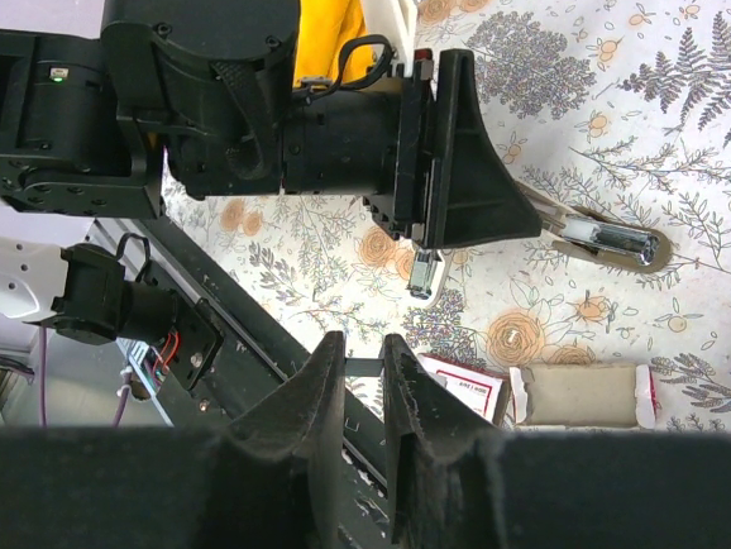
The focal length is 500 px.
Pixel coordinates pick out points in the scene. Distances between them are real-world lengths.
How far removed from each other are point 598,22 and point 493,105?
0.306ft

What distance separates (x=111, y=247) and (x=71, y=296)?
29.5 centimetres

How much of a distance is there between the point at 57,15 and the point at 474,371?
0.685 metres

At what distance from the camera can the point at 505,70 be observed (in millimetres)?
404

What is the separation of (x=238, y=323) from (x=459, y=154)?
334 mm

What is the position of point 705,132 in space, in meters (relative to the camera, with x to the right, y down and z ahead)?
(0.211, -0.089, 0.305)

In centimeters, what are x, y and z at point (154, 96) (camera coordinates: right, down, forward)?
(-8.4, -7.1, 19.8)

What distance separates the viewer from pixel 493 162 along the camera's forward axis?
267mm

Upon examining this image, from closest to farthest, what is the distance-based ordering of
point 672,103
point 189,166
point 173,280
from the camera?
point 189,166 < point 672,103 < point 173,280

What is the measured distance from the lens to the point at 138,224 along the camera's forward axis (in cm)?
69.2

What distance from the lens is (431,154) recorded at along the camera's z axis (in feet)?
0.815

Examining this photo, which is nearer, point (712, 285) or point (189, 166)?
point (189, 166)

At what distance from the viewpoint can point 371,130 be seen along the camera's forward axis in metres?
0.246

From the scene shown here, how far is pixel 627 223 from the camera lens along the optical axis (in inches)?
12.50

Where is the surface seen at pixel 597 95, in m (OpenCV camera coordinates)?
(0.166, -0.128, 0.352)

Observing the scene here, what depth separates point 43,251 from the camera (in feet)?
1.424

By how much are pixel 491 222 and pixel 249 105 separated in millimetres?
153

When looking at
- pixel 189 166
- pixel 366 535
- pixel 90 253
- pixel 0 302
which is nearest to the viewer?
pixel 189 166

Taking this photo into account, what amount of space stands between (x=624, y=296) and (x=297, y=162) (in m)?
0.216

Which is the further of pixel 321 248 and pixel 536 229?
pixel 321 248

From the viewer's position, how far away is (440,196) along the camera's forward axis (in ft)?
0.823

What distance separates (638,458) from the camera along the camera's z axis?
3.2cm
